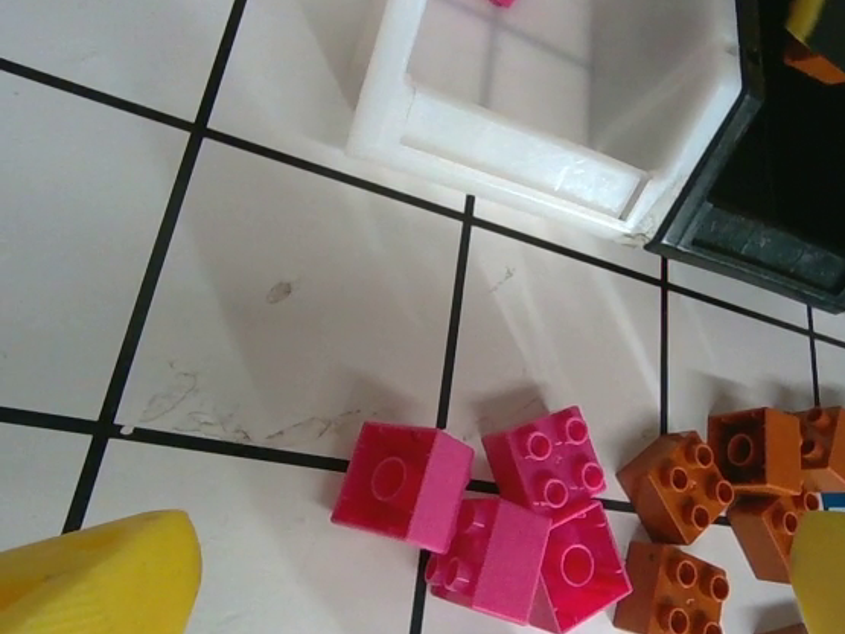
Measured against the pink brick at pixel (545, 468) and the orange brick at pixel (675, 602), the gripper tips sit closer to the pink brick.
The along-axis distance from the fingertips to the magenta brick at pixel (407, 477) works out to 6.5 cm.
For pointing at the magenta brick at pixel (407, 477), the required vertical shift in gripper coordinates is down.
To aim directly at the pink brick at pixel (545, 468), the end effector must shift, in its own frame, down.
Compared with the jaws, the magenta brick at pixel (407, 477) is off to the left.
